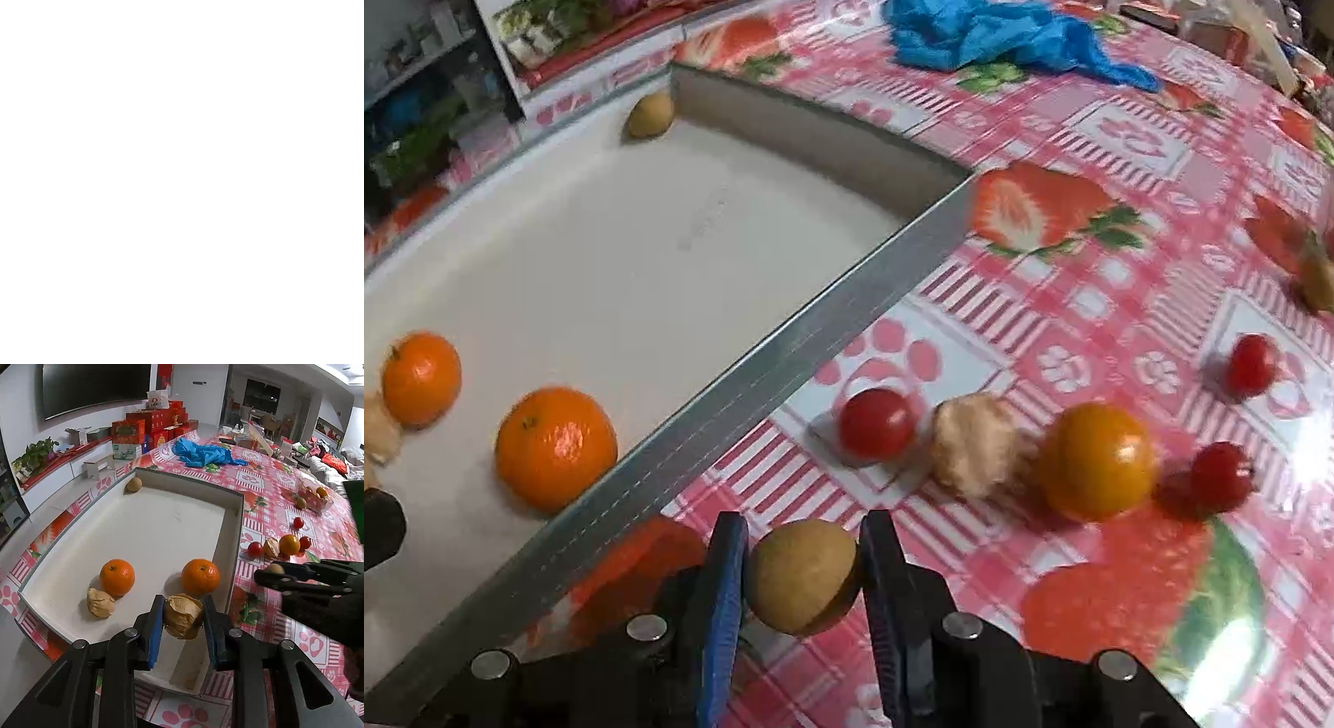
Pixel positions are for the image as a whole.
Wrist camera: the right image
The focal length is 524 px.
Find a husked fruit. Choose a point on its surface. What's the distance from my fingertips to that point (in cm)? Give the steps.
Where the fingertips would meet: at (804, 541), depth ~ 12.9 cm
Husked fruit: at (976, 443), depth ~ 13.4 cm
Ahead = object depth - fingertip depth = 13.4 - 12.9 = 0.5 cm
Right of the fingertips ~ 4.6 cm
Down from the fingertips ~ -2.4 cm
Total distance = sqrt(ahead**2 + right**2 + down**2) = sqrt(0.5**2 + 4.6**2 + (-2.4)**2) = 5.2 cm
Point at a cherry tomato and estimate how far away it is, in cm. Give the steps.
Location: (876, 422)
Edge pixels: (837, 424), (915, 424)
Size in pixels = 915 - 837 = 78 px
True size ~ 2.2 cm
Distance = focal length * true size / size in pixels = 524 * 2.2 / 78 = 14.8 cm
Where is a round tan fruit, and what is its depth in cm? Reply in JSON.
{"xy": [806, 582], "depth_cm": 10.1}
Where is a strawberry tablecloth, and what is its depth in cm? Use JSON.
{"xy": [1103, 589], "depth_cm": 12.5}
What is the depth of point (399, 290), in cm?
22.0
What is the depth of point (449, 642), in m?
0.11
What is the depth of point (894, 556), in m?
0.10
